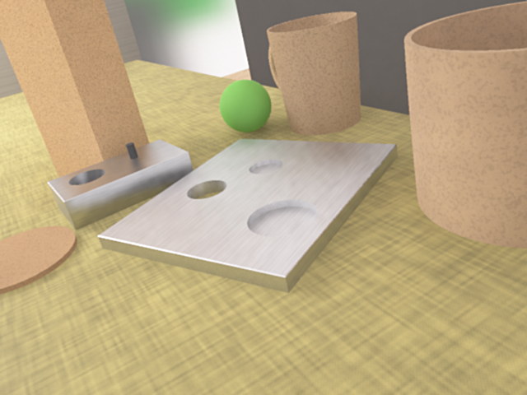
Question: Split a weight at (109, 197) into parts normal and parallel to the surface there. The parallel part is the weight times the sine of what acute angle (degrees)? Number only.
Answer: 90

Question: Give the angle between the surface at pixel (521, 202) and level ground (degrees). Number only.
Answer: 88

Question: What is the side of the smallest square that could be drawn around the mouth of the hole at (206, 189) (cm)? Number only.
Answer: 3

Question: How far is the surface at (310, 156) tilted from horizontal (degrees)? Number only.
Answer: 0

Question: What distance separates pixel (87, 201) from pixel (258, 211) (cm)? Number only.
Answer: 15

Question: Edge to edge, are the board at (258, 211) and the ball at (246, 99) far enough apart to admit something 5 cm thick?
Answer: No.

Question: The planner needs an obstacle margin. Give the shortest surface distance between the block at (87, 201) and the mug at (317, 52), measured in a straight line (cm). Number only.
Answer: 12

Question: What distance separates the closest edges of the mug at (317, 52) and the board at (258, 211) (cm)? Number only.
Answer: 4

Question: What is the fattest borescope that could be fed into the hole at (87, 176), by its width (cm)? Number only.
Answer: 3

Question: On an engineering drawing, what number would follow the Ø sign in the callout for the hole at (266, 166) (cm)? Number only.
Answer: 3

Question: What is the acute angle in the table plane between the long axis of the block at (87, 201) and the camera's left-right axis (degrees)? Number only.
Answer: 35

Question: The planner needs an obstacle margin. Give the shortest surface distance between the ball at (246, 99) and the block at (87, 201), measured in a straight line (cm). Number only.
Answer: 7

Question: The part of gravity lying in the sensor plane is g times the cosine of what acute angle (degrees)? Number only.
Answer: 26

